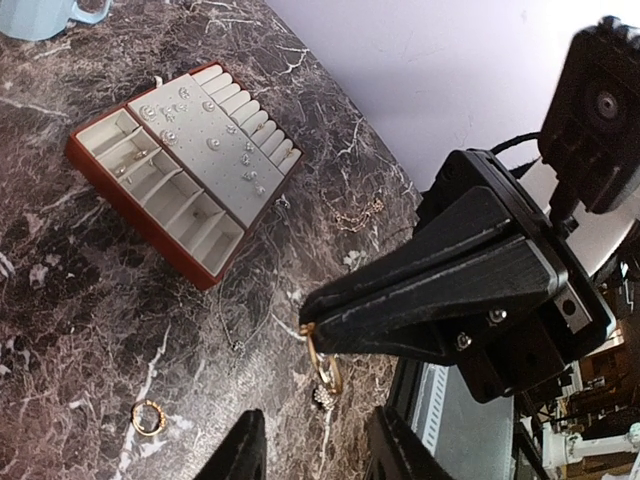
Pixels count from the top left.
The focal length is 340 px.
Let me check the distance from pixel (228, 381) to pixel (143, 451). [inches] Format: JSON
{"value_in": 3.3}
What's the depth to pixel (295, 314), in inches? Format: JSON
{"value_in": 12.4}
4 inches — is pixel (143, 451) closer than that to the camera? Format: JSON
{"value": false}
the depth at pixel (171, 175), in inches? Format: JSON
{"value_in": 9.8}
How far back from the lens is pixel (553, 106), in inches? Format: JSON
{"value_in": 3.2}
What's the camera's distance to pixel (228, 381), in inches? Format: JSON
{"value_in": 9.4}
